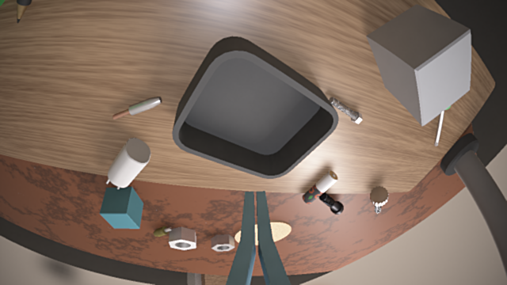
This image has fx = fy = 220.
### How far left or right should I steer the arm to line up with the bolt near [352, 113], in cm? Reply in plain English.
In the left-right direction, the bolt near [352, 113] is displaced from the claw by 8.5 centimetres to the right.

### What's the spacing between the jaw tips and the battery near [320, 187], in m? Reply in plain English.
The battery near [320, 187] lies roughly 0.154 metres from the fingertips.

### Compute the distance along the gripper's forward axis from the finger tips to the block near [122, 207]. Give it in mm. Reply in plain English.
The forward offset of the block near [122, 207] from the gripper's fingertips along the tool axis is 41 millimetres.

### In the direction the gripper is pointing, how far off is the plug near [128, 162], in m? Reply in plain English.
Ignoring sideways offset, the plug near [128, 162] is ahead of the fingertips along the gripper's pointing direction by 0.046 metres.

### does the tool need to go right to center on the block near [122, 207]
no

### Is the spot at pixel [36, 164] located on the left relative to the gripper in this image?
yes

